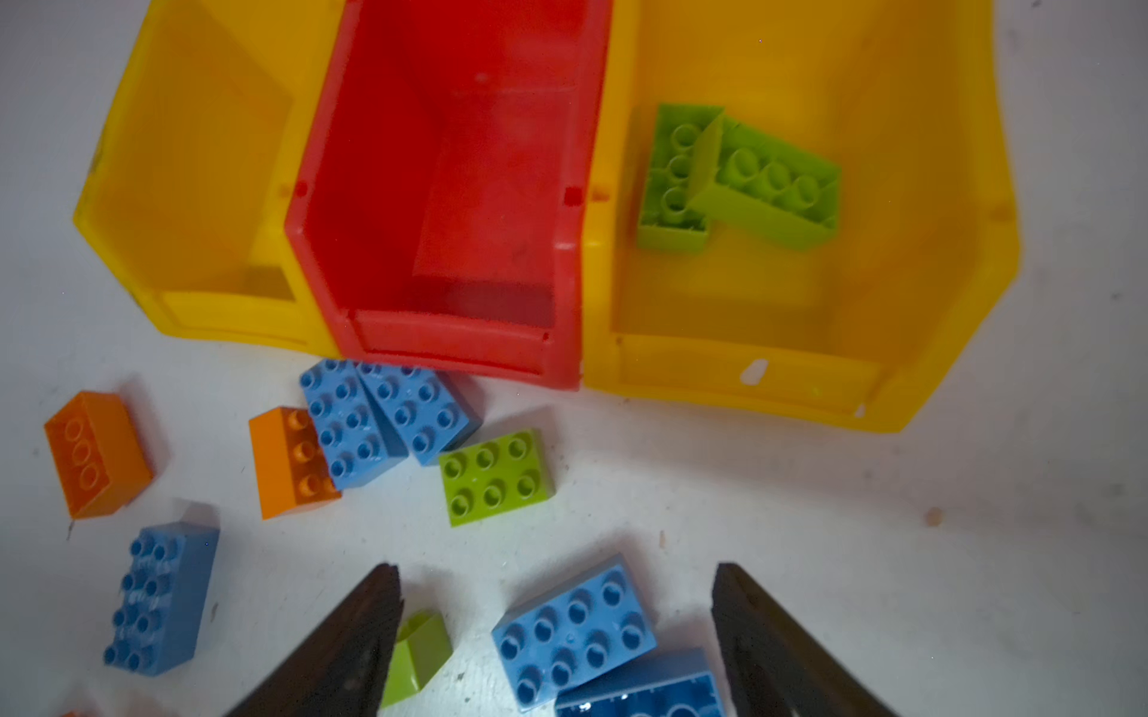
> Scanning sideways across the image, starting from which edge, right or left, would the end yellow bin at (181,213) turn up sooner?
left
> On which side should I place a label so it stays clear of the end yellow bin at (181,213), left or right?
right
